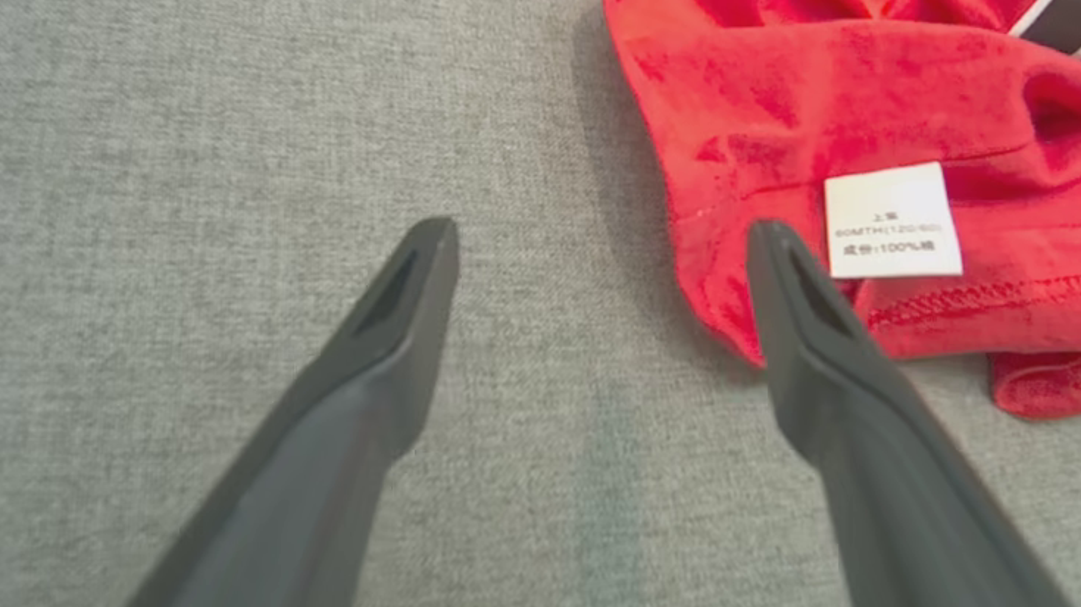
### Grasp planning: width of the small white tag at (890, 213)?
My estimate is 1.0 in.

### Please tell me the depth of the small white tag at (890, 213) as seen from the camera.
6.1 in, roughly.

